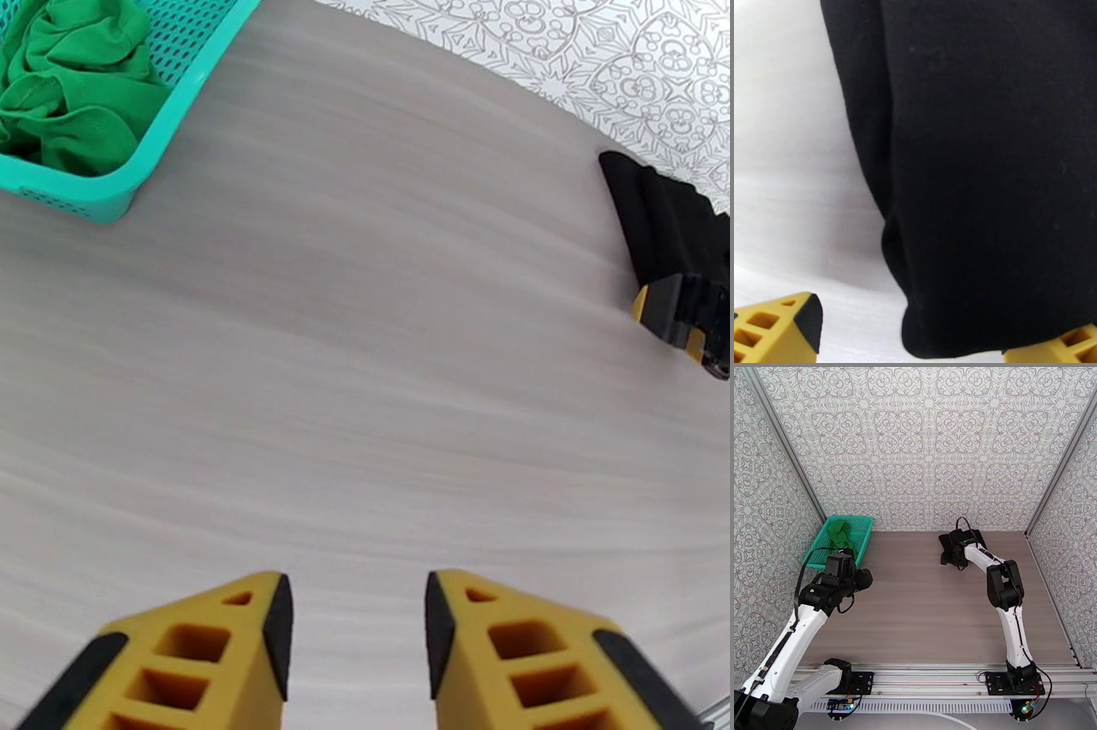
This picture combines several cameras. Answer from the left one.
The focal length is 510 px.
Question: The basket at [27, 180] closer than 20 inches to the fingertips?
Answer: Yes

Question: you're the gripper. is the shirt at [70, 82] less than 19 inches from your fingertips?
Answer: Yes

